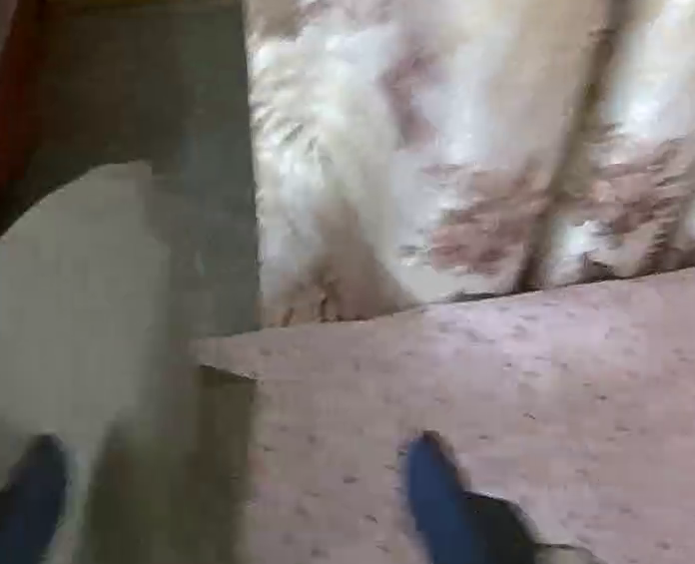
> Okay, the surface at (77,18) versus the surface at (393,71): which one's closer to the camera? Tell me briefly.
The surface at (393,71) is in front.
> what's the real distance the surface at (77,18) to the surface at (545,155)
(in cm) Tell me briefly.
It comes to 226.8 cm.
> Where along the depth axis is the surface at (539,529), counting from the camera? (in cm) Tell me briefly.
It's roughly 20.0 cm from the lens.
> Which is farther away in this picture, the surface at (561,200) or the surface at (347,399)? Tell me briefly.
The farther one is the surface at (561,200).
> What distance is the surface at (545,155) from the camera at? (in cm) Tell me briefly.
Its depth is about 22.8 cm.
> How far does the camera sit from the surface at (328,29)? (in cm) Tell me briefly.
Its depth is about 24.4 cm.
